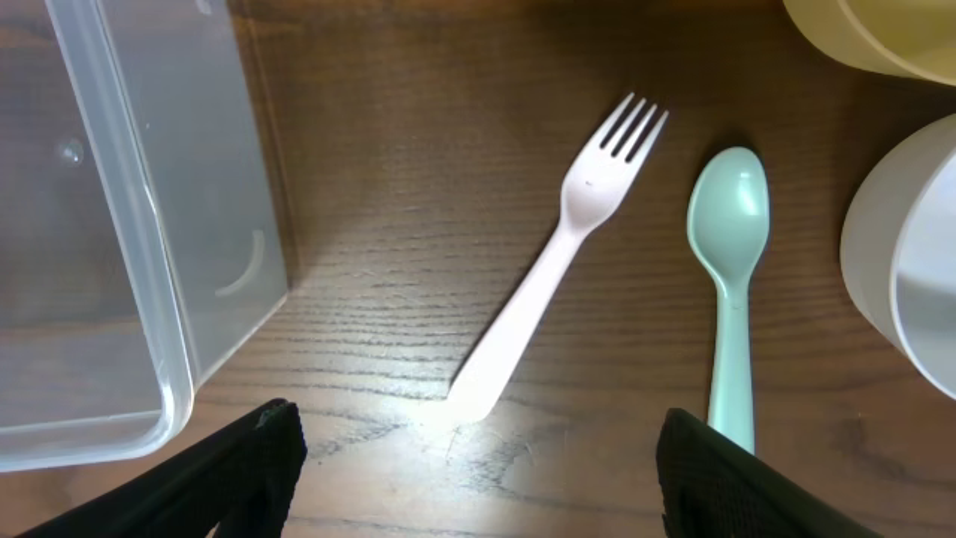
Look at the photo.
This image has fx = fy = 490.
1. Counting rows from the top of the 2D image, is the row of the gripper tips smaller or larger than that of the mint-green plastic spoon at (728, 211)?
The row number is larger for the gripper tips.
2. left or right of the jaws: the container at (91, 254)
Looks like left.
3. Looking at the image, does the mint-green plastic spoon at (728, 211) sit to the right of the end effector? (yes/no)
Yes.
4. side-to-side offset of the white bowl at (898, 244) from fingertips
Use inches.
About 5.6 in right, I think.
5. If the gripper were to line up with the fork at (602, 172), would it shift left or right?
Right, I think.
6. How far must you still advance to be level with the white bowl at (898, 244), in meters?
Approximately 0.080 m.
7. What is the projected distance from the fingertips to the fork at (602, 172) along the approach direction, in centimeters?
About 12.8 cm.
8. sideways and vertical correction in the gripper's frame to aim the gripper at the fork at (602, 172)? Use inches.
Move the gripper 2.1 in right and 0.9 in up.
